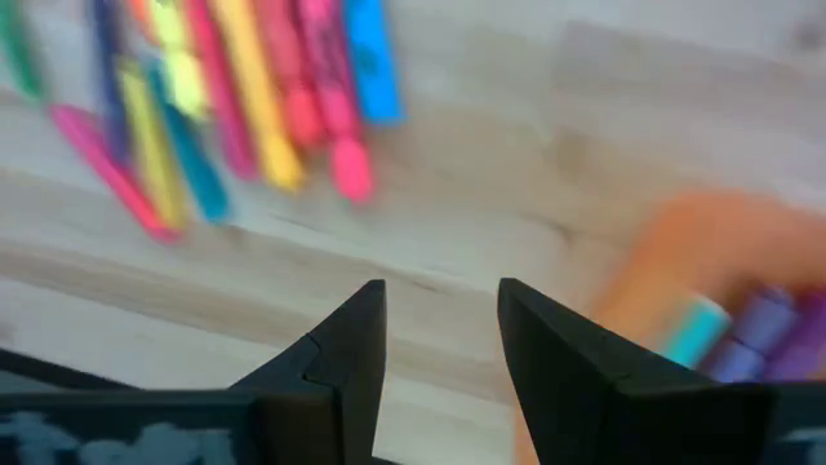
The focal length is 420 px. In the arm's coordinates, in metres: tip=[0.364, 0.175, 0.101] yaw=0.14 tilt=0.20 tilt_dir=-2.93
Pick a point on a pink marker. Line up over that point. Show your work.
Pink marker: pixel (325, 34)
Where the gripper would land: (475, 191)
Error right in the picture: about -0.066 m
Error up in the picture: about 0.069 m
Picture right, in the arm's axes = (cos(yaw), sin(yaw)) = (cos(0.14), sin(0.14)) = (0.990, 0.140)
Picture up, in the arm's axes = (-sin(yaw), cos(yaw)) = (-0.140, 0.990)
Move = error right * picture right + error up * picture up = -0.066 * (0.990, 0.140) + 0.069 * (-0.140, 0.990) = (-0.075, 0.059) m
Goal = tip + move = (0.364, 0.175) + (-0.075, 0.059) = (0.289, 0.234) m
Distance to move = sqrt((-0.075)^2 + 0.059^2) = 0.095 m
Lined up to begin with (within 0.02 m)? 0.095 >= 0.02, so no
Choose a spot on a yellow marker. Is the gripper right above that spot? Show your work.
Yellow marker: pixel (260, 103)
Where the gripper would land: (475, 191)
Error right in the picture: about -0.099 m
Error up in the picture: about 0.040 m
Picture right, in the arm's axes = (cos(yaw), sin(yaw)) = (cos(0.14), sin(0.14)) = (0.990, 0.140)
Picture up, in the arm's axes = (-sin(yaw), cos(yaw)) = (-0.140, 0.990)
Move = error right * picture right + error up * picture up = -0.099 * (0.990, 0.140) + 0.040 * (-0.140, 0.990) = (-0.104, 0.026) m
Goal = tip + move = (0.364, 0.175) + (-0.104, 0.026) = (0.260, 0.201) m
Distance to move = sqrt((-0.104)^2 + 0.026^2) = 0.107 m
Lined up (within 0.02 m)? 0.107 >= 0.02, so no
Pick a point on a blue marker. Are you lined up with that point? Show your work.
Blue marker: pixel (371, 51)
Where the gripper would land: (475, 191)
Error right in the picture: about -0.047 m
Error up in the picture: about 0.062 m
Picture right, in the arm's axes = (cos(yaw), sin(yaw)) = (cos(0.14), sin(0.14)) = (0.990, 0.140)
Picture up, in the arm's axes = (-sin(yaw), cos(yaw)) = (-0.140, 0.990)
Move = error right * picture right + error up * picture up = -0.047 * (0.990, 0.140) + 0.062 * (-0.140, 0.990) = (-0.055, 0.055) m
Goal = tip + move = (0.364, 0.175) + (-0.055, 0.055) = (0.309, 0.230) m
Distance to move = sqrt((-0.055)^2 + 0.055^2) = 0.078 m
Lined up (within 0.02 m)? 0.078 >= 0.02, so no
